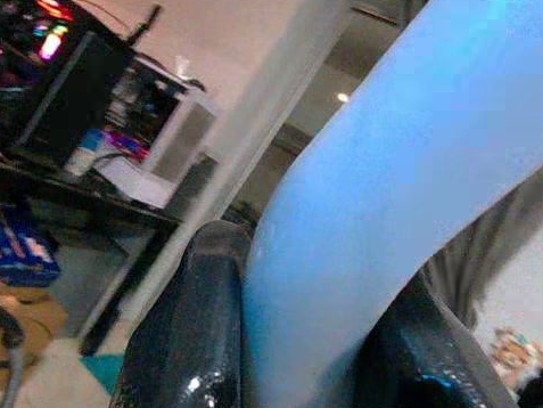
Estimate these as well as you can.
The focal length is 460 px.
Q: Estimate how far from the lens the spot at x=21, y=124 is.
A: 1.064 metres
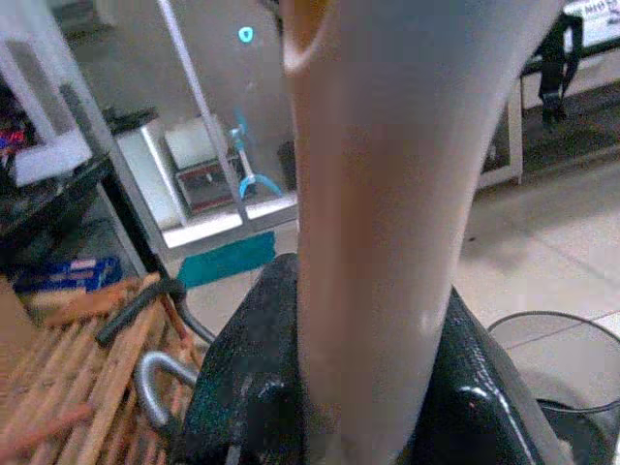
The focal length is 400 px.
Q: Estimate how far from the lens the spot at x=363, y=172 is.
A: 0.054 metres
